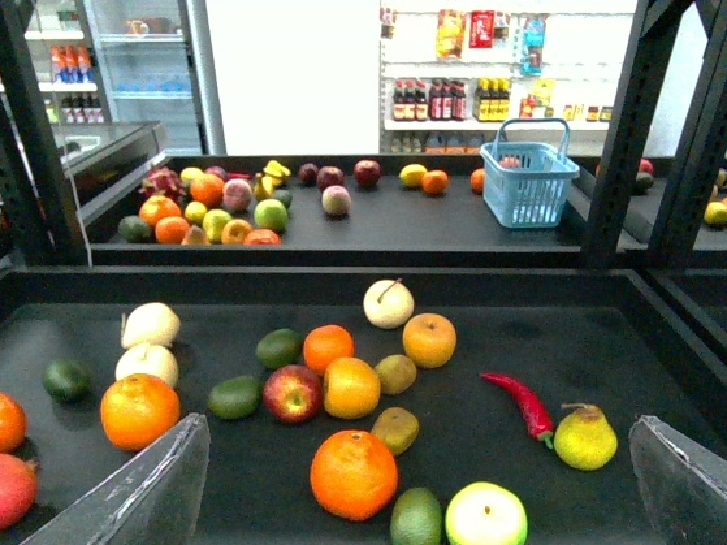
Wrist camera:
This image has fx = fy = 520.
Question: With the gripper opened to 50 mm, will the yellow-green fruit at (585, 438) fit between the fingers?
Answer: No.

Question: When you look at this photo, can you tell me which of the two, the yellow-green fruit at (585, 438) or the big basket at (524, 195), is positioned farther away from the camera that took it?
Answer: The big basket.

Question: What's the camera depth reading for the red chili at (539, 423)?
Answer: It's 700 mm away.

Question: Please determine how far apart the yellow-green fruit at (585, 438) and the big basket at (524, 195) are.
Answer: It comes to 856 mm.

